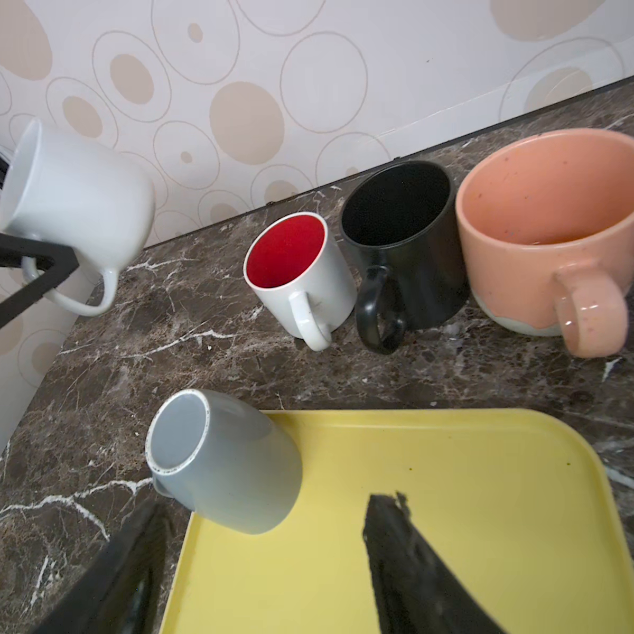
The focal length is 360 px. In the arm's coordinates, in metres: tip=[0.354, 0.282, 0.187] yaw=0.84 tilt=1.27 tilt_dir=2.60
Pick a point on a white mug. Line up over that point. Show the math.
White mug: pixel (78, 202)
Where the gripper would land: (418, 593)
Error right in the image ≈ -0.119 m
Error up in the image ≈ 0.186 m
Image right, in the arm's axes = (cos(yaw), sin(yaw)) = (cos(0.84), sin(0.84)) = (0.667, 0.745)
Image up, in the arm's axes = (-sin(yaw), cos(yaw)) = (-0.745, 0.667)
Move = error right × image right + error up × image up = -0.119 × (0.667, 0.745) + 0.186 × (-0.745, 0.667) = (-0.218, 0.035) m
Target = tip + move = (0.354, 0.282) + (-0.218, 0.035) = (0.136, 0.317) m
Distance to move = √((-0.218)² + 0.035²) = 0.221 m
Lined up to begin with (within 0.02 m)? 0.221 ≥ 0.02, so no
